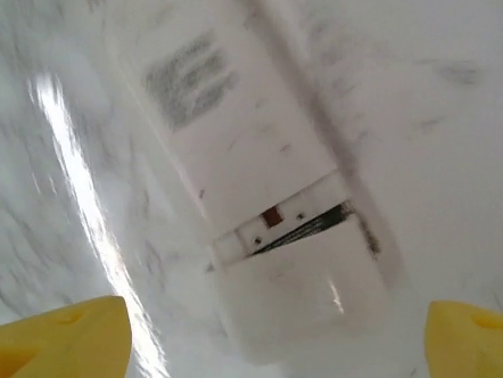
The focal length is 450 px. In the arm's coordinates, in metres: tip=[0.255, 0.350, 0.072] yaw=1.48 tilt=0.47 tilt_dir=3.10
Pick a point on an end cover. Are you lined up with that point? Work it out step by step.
End cover: at (304, 293)
Where the gripper would land: (282, 271)
Offset right in the picture: about 0.007 m
Offset up in the picture: about -0.006 m
Picture right, in the arm's axes = (cos(yaw), sin(yaw)) = (cos(1.48), sin(1.48)) = (0.091, 0.996)
Picture up, in the arm's axes = (-sin(yaw), cos(yaw)) = (-0.996, 0.091)
Move = offset right * picture right + offset up * picture up = 0.007 * (0.091, 0.996) + (-0.006) * (-0.996, 0.091) = (0.007, 0.006) m
Target = tip + move = (0.255, 0.350) + (0.007, 0.006) = (0.262, 0.356) m
Distance to move = sqrt(0.007^2 + 0.006^2) = 0.009 m
Lined up (within 0.02 m)? 0.009 < 0.02, so yes
